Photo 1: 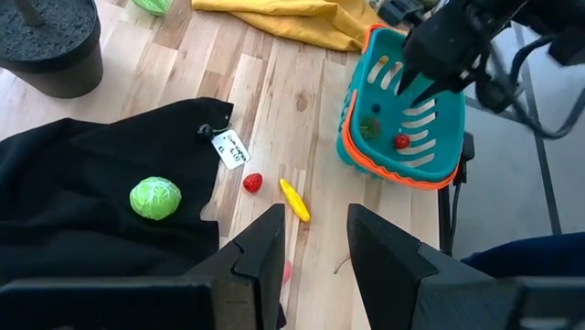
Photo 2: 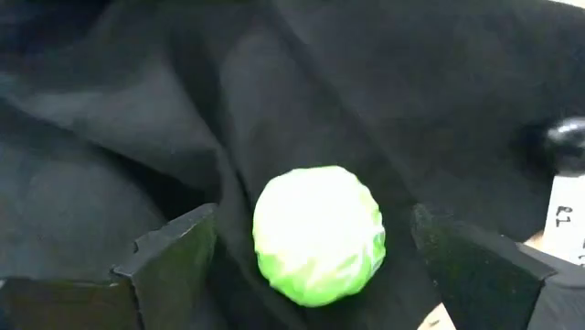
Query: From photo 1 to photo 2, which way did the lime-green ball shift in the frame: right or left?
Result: Right.
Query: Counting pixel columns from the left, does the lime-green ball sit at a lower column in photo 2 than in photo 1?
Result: No.
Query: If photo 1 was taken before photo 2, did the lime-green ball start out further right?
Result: No.
